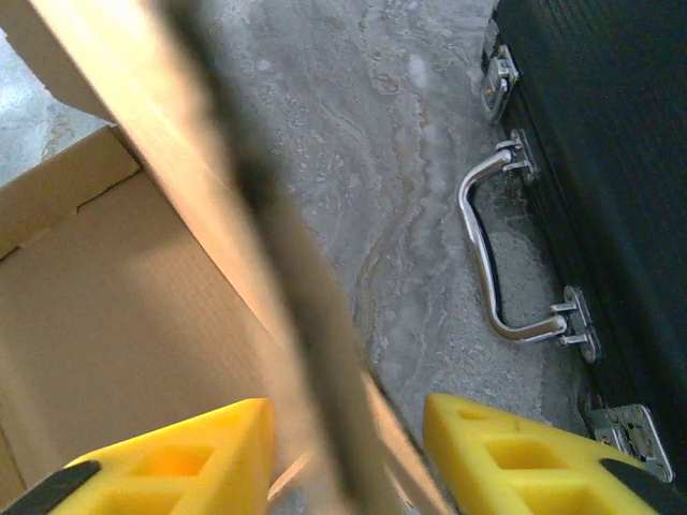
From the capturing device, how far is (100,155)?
0.821 feet

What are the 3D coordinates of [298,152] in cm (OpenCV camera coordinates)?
(-3.0, -6.9, 27.6)

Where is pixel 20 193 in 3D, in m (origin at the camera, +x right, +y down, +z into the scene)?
(-0.188, -0.037, 0.240)

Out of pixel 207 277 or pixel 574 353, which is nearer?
pixel 574 353

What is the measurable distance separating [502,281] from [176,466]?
19.7 cm

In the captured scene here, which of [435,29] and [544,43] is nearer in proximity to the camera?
[544,43]

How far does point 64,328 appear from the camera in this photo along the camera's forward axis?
9.31 inches

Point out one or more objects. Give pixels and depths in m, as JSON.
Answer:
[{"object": "metal handle", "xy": [483, 247], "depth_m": 0.228}]

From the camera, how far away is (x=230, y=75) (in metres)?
0.310

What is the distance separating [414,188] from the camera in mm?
259

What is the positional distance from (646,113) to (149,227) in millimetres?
273

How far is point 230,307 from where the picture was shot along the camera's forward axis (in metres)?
0.235

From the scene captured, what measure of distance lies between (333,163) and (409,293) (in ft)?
0.325

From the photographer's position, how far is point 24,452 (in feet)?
0.691

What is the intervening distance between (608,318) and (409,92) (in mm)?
194

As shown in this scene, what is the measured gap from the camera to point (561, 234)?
201 mm

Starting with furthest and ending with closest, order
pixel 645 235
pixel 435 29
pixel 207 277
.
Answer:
pixel 435 29, pixel 207 277, pixel 645 235

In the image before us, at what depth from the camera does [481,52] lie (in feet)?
0.991
